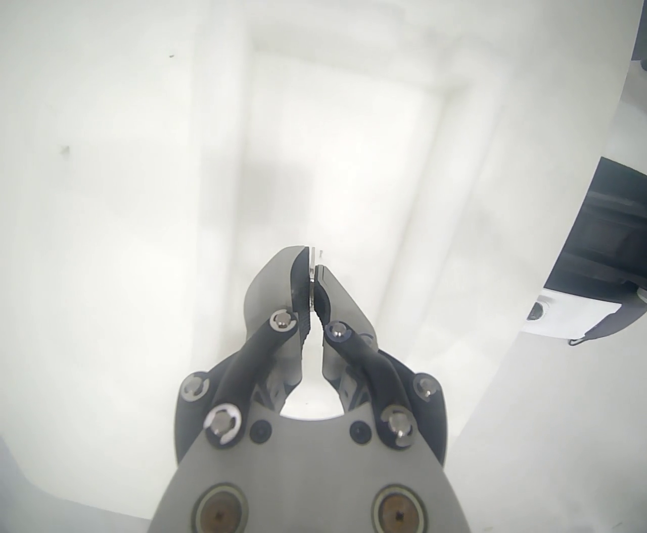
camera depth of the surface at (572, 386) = 112.2 cm
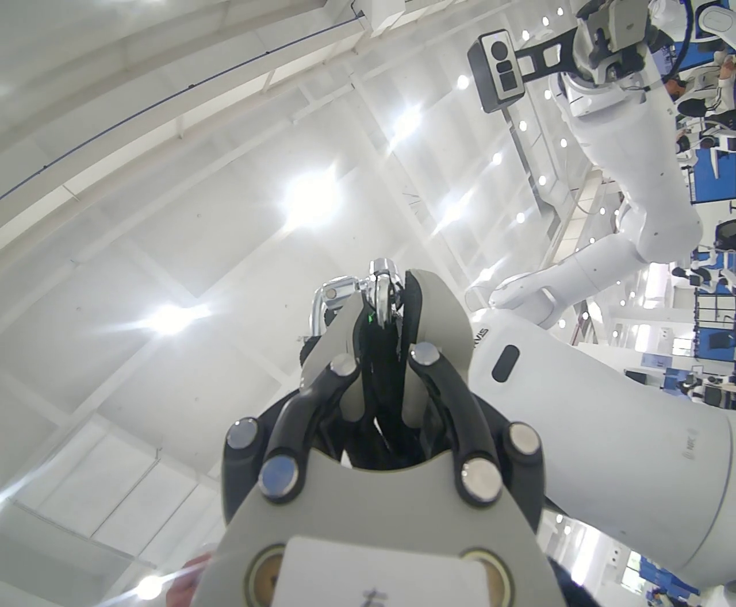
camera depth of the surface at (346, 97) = 363.1 cm
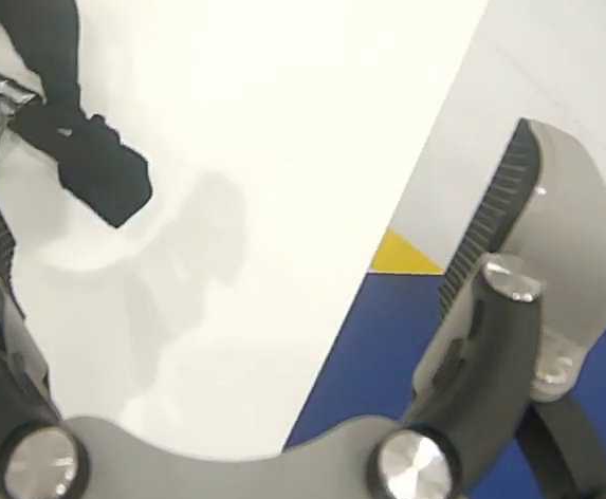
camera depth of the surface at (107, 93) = 24.1 cm
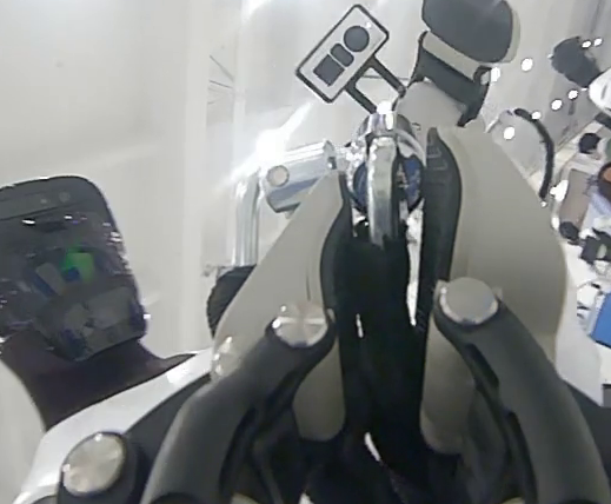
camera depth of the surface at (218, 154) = 448.2 cm
